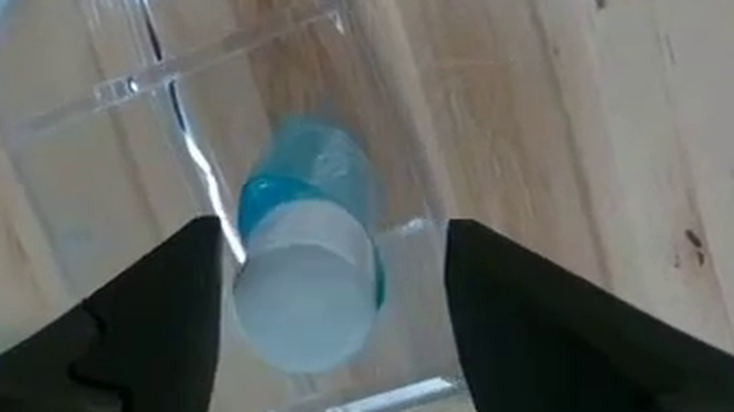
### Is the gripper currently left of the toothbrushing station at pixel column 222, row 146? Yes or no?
No.

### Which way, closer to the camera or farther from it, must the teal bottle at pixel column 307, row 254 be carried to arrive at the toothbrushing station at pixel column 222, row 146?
Farther.

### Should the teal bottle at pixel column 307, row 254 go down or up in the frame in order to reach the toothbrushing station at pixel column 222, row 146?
Up.

